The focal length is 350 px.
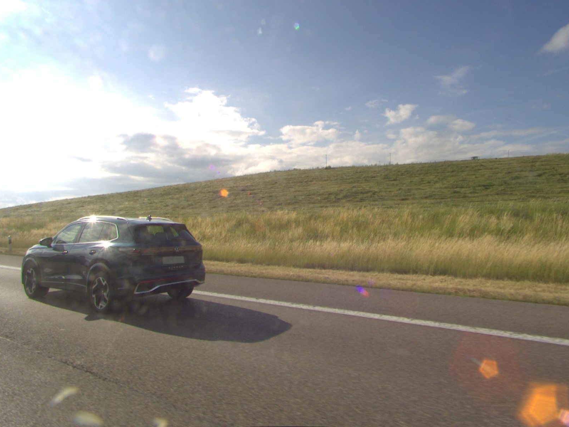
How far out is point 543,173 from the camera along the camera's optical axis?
40.4 m

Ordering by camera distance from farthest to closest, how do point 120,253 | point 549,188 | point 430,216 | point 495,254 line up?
point 549,188 > point 430,216 > point 495,254 > point 120,253

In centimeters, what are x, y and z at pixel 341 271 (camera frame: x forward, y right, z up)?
(1205, 199, -194)

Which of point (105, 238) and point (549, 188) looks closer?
point (105, 238)

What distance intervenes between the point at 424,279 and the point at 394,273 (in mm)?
1351

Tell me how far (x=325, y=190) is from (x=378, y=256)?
38.8 meters

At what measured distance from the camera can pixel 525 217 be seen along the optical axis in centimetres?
1843

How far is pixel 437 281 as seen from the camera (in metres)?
9.77

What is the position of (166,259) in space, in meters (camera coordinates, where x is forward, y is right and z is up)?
(5.76, -1.94, -0.73)

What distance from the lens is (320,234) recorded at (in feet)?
74.5

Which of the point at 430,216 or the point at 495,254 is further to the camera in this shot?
the point at 430,216

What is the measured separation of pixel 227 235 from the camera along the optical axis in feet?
87.0

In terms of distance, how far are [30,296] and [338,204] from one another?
32.7 metres

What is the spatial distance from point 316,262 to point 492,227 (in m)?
11.7

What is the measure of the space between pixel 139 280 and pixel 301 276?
5616mm

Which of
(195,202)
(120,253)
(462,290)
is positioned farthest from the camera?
(195,202)

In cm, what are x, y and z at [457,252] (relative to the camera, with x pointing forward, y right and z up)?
(1200, 596, -130)

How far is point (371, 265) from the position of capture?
12113 mm

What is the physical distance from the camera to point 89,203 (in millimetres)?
78706

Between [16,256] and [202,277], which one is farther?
[16,256]

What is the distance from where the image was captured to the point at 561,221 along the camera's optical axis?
18.4m

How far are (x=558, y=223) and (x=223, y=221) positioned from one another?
24.4m

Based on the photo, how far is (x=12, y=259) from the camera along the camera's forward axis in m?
16.3
